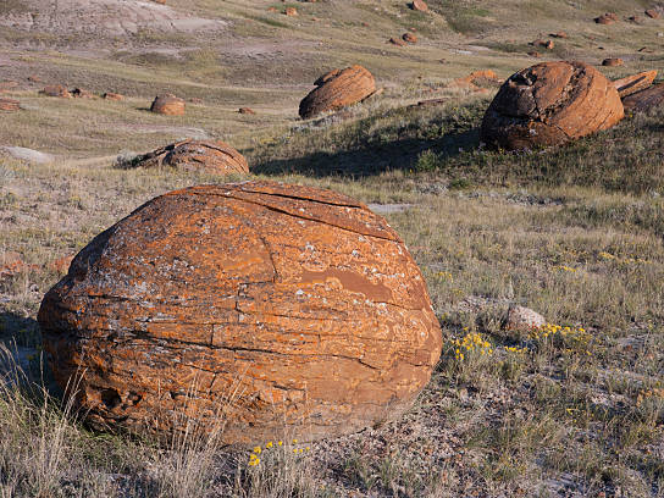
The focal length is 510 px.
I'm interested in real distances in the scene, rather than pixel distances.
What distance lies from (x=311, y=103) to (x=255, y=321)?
82.2 ft

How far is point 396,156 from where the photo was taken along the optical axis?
17552 mm

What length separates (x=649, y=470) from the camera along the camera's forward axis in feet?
10.4

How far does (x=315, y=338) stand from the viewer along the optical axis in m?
3.13

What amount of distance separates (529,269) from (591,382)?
3.40 m

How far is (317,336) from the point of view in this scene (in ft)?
10.3

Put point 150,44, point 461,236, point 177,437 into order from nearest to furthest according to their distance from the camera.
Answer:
point 177,437
point 461,236
point 150,44

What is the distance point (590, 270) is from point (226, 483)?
20.8 feet

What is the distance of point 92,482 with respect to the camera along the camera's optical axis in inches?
111

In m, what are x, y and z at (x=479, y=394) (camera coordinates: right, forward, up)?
(1.18, 4.08, -1.17)

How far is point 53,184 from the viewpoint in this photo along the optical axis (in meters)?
11.1

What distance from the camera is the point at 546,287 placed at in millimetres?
6674

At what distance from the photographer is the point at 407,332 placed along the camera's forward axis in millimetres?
3468

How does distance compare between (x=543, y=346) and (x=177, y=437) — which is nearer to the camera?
(x=177, y=437)

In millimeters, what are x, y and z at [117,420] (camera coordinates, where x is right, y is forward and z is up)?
(-1336, 3196, -1070)

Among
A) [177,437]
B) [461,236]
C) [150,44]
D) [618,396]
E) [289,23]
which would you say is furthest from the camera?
[289,23]

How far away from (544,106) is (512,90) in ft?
3.54

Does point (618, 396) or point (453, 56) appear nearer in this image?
point (618, 396)

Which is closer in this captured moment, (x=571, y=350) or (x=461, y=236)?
(x=571, y=350)

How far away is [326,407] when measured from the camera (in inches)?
128

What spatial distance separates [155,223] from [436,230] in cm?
708

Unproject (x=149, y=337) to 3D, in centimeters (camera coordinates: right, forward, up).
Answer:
(-108, 303, -52)

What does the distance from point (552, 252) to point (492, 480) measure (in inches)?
234
